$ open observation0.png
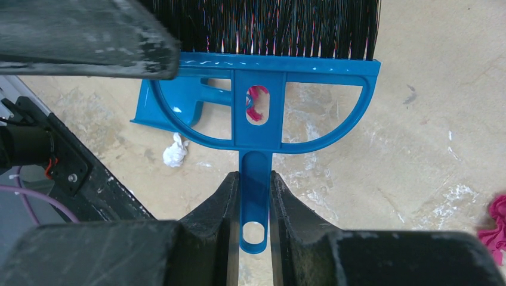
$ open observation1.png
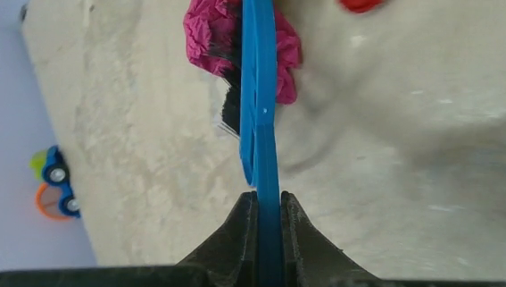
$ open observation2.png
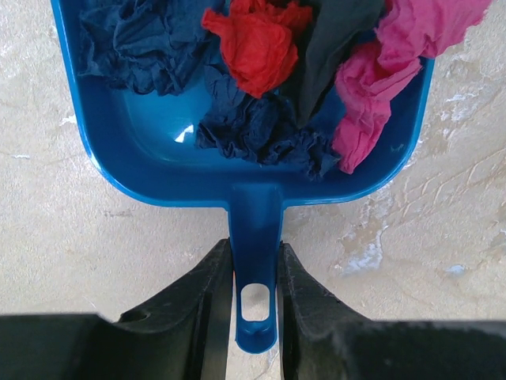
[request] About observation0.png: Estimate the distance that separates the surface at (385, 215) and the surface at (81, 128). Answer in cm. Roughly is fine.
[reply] 46 centimetres
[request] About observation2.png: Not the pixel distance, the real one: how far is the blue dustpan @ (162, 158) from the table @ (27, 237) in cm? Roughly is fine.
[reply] 8 centimetres
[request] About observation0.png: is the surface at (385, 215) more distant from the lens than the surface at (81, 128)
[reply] Nope
